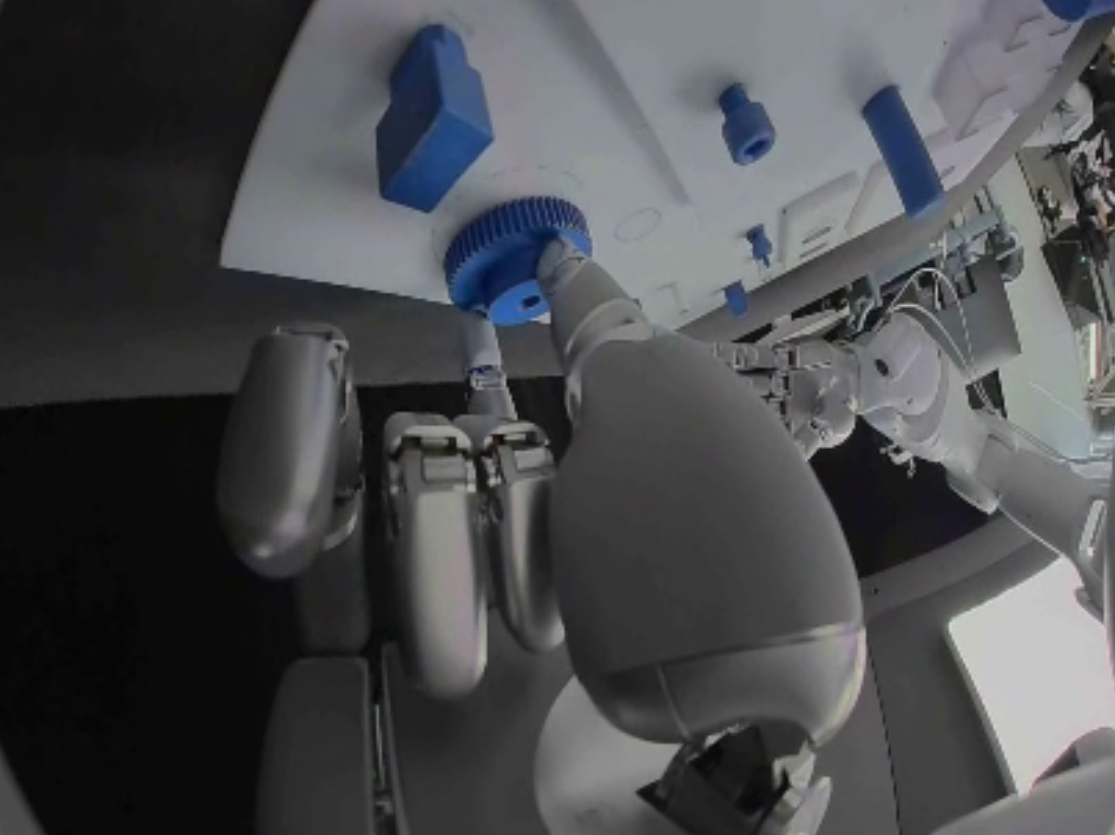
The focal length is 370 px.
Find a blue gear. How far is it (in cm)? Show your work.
Pixel: (491, 261)
Opposite edges: (476, 308), (555, 198)
Apparent size = √((555 - 476)² + (308 - 198)²) = 135 px
True size ≈ 4.6 cm
Distance = focal length · true size / apparent size = 370 · 4.6 / 135 = 12.6 cm
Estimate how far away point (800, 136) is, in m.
0.110
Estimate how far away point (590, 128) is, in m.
0.100
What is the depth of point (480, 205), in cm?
11.6
